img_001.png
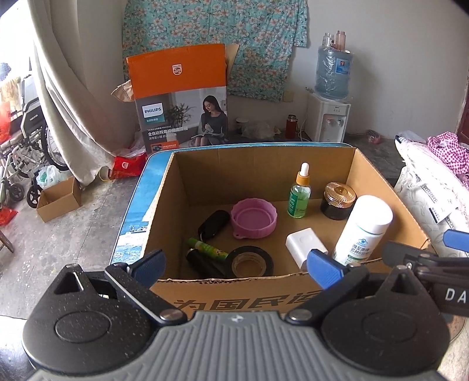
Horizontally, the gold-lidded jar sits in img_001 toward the right.
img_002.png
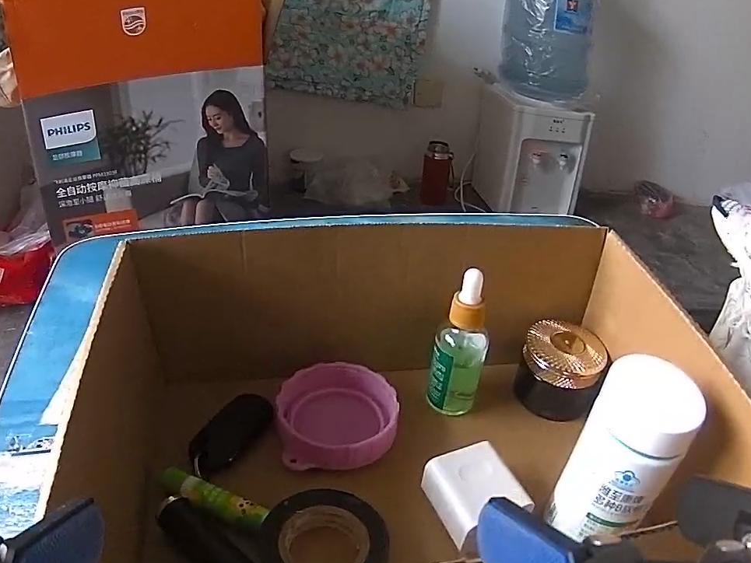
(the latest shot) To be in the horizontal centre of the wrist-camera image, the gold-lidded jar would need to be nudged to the left.
